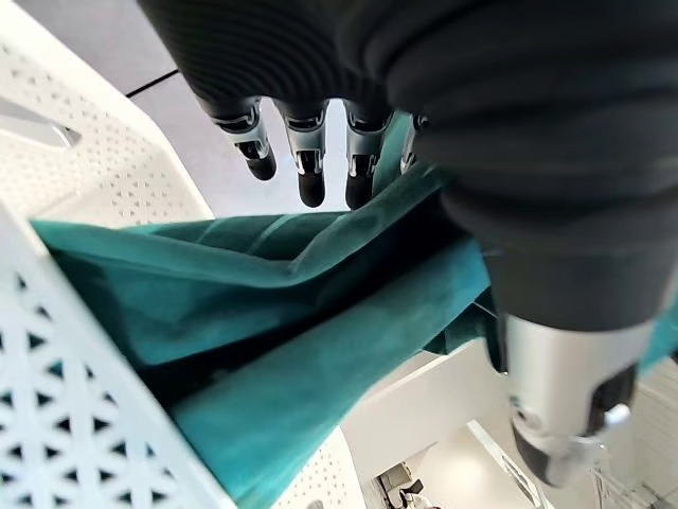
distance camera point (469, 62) It's about 44 millimetres away.
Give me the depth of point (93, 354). Estimated at 91 millimetres.
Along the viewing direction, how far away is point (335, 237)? It's 95 millimetres away.
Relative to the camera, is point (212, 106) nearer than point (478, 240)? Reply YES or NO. NO
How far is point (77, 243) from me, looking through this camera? I'd estimate 96 millimetres.
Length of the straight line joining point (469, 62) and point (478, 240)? Approximately 29 millimetres.
